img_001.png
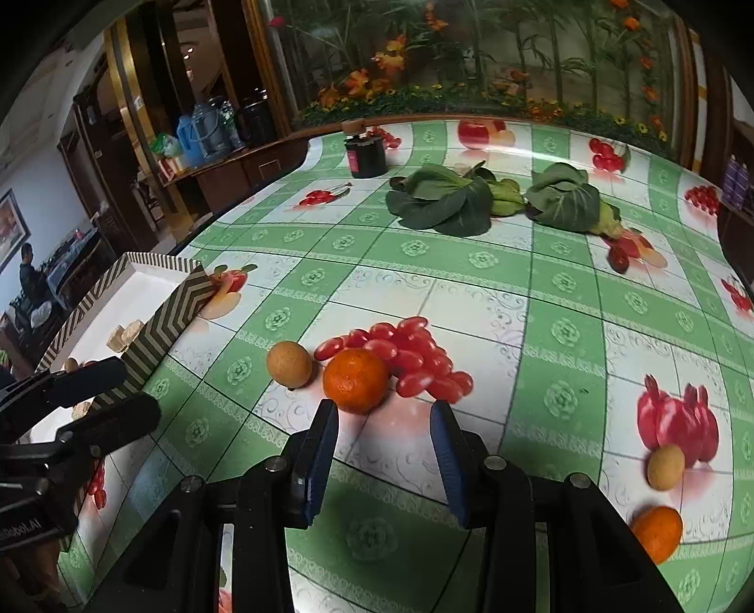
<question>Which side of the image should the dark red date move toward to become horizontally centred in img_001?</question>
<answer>left</answer>
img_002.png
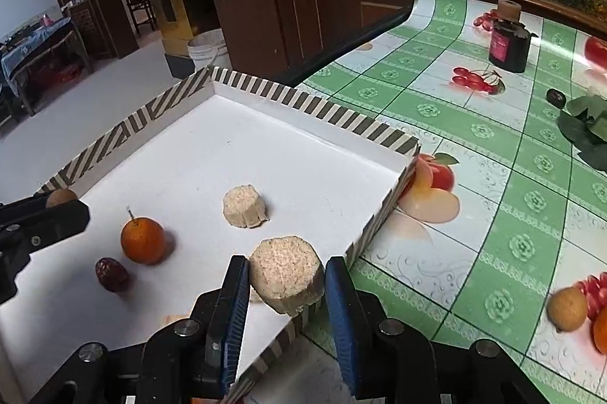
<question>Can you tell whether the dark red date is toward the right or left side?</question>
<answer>left</answer>
